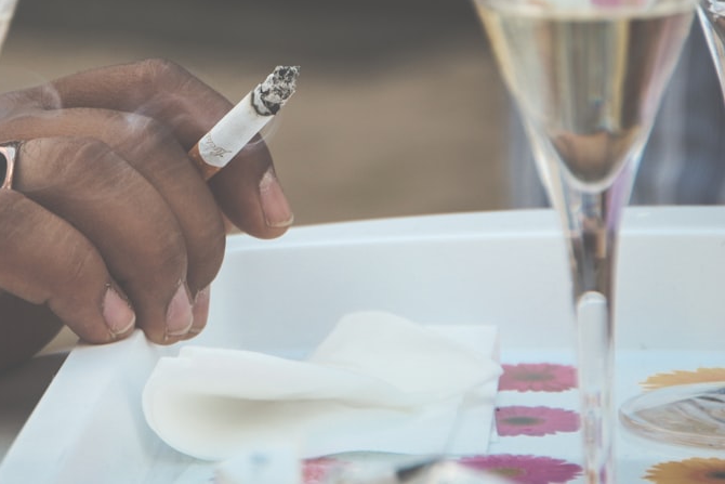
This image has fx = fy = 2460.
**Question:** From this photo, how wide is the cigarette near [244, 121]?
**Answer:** ~0.4 inches

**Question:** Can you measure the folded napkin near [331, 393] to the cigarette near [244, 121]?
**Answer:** ~3.1 inches

